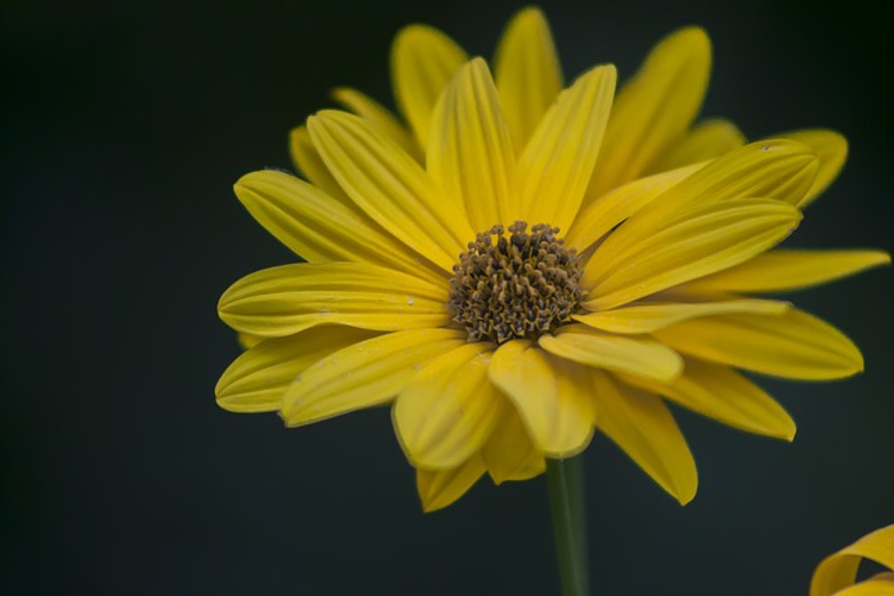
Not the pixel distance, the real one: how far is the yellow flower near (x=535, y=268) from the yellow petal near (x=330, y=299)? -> In the real scene, the yellow flower near (x=535, y=268) and the yellow petal near (x=330, y=299) are separated by 2cm, point to point.
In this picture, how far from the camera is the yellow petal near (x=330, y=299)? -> The yellow petal near (x=330, y=299) appears at a camera distance of 18cm.
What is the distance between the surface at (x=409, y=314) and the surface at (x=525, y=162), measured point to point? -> The estimated distance from the surface at (x=525, y=162) to the surface at (x=409, y=314) is 2cm.
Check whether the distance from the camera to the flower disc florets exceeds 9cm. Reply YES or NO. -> YES
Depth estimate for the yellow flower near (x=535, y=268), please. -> The distance between the lens and the yellow flower near (x=535, y=268) is 19cm.
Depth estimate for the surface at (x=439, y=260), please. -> Looking through the camera, the surface at (x=439, y=260) is about 19cm away.
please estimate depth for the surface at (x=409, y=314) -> The image puts the surface at (x=409, y=314) at a depth of 18cm.
